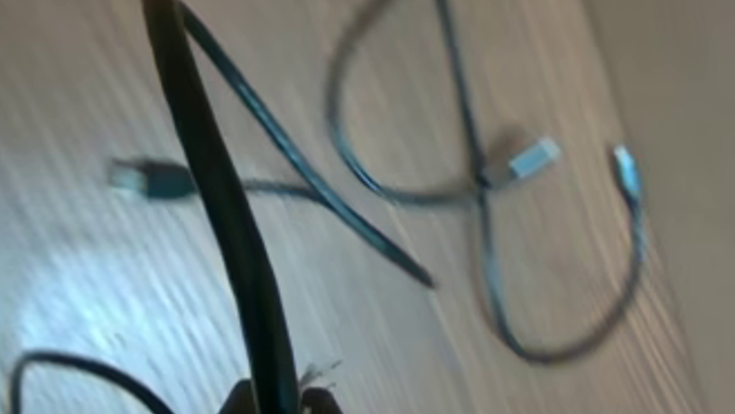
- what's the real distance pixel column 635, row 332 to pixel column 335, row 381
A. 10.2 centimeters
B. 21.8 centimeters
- B.
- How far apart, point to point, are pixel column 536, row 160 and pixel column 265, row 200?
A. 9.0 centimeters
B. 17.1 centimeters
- B.
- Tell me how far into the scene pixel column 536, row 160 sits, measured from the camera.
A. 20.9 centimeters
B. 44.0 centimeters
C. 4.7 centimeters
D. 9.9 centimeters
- B.
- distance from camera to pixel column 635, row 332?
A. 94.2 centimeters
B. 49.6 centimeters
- B.
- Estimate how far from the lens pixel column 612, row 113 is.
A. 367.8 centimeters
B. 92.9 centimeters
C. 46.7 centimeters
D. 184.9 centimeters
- C.
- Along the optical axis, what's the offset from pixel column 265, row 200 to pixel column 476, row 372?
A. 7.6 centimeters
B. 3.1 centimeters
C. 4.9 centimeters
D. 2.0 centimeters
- A.
